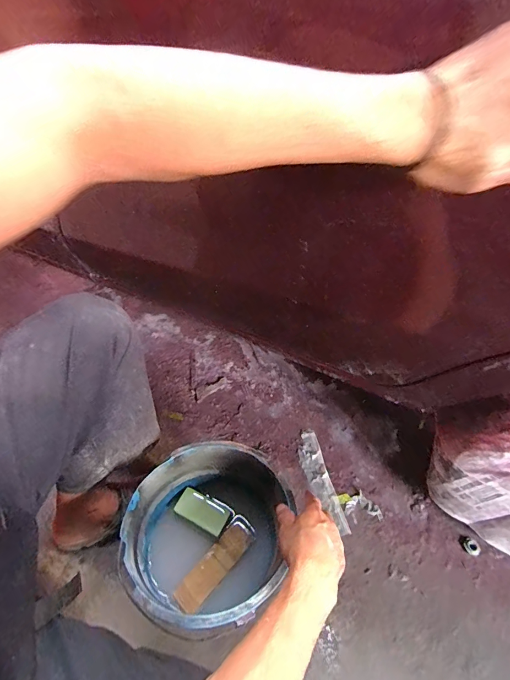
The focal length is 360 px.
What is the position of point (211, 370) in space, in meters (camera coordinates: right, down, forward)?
(-0.127, 0.088, 1.064)

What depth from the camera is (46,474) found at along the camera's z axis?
1.577ft

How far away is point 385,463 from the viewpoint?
2.972 feet

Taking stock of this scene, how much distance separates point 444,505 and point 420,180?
0.73m

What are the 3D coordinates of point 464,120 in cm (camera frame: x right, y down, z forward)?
(15.4, -16.1, 26.5)

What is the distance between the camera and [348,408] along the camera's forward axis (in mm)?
998

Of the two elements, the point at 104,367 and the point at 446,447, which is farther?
the point at 446,447

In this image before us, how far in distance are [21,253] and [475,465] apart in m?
1.35

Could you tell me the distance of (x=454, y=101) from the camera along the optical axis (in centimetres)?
26.2

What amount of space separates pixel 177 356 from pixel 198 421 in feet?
0.77

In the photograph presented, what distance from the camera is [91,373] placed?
0.46 m

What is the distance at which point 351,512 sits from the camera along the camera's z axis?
31.95 inches

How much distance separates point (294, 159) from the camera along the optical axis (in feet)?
0.88

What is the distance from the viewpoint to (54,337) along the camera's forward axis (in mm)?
432

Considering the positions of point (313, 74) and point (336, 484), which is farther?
point (336, 484)

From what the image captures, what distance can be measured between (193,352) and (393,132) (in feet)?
3.02

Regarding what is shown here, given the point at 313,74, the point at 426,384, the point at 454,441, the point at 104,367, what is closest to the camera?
the point at 313,74

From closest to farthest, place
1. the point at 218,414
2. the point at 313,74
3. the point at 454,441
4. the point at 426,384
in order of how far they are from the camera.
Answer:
the point at 313,74, the point at 426,384, the point at 454,441, the point at 218,414

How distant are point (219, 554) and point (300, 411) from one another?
44.3 cm

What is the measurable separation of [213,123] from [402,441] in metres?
0.89

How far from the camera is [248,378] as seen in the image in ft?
3.46

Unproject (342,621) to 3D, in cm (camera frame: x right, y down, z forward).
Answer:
(15.9, 51.2, 65.8)

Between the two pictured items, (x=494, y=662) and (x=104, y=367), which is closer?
(x=104, y=367)
